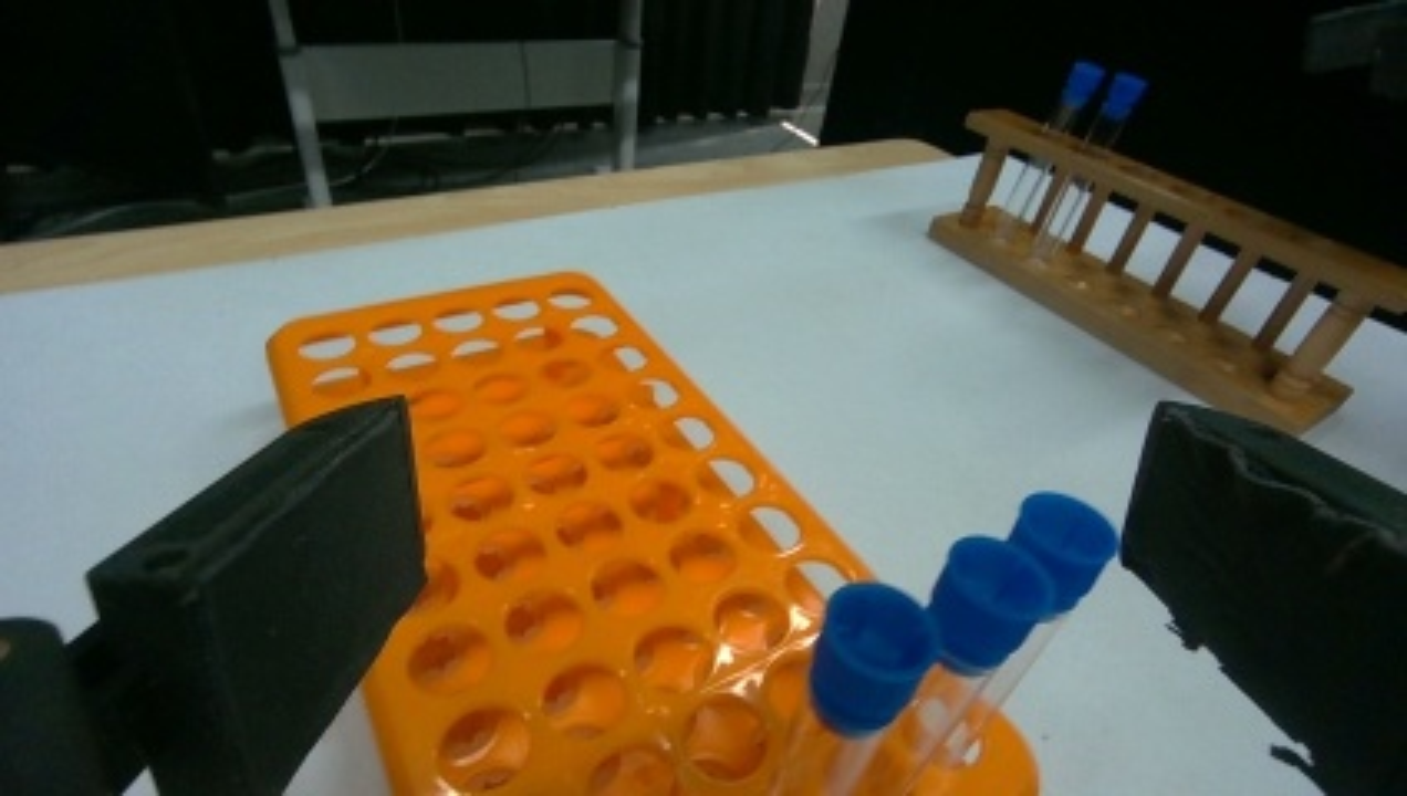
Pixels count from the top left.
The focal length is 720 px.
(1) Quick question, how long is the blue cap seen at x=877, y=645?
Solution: ~2.1 cm
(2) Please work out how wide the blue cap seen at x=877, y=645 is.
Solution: ~1.4 cm
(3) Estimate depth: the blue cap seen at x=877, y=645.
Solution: ~10.1 cm
